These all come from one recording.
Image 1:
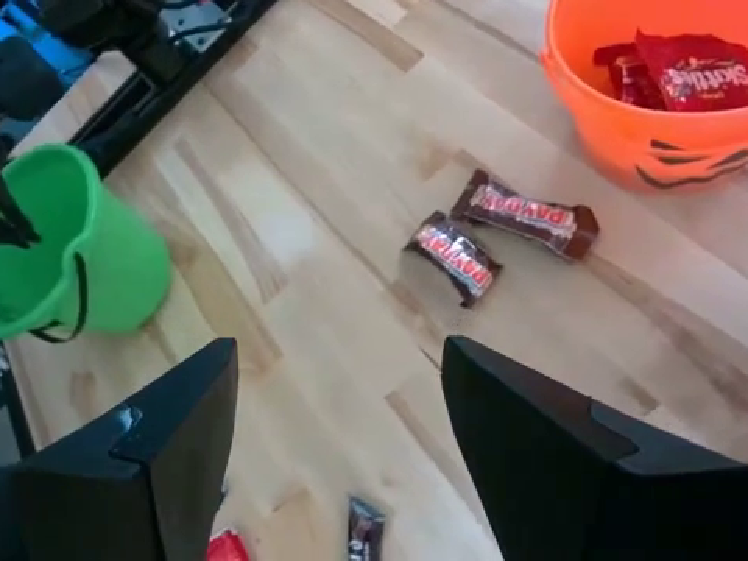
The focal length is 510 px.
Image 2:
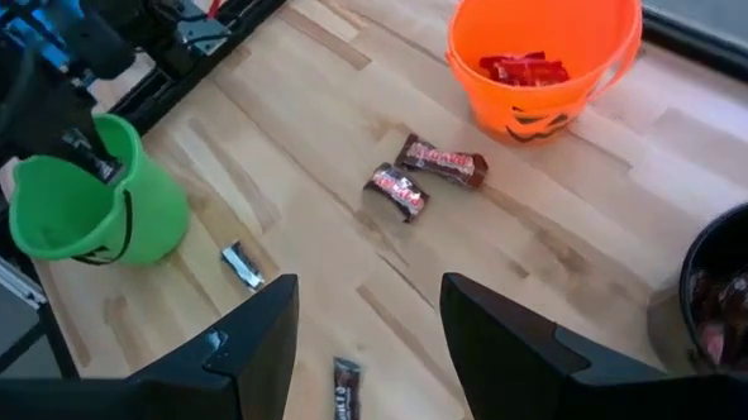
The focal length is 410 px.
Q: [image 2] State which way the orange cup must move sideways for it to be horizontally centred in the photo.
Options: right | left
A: left
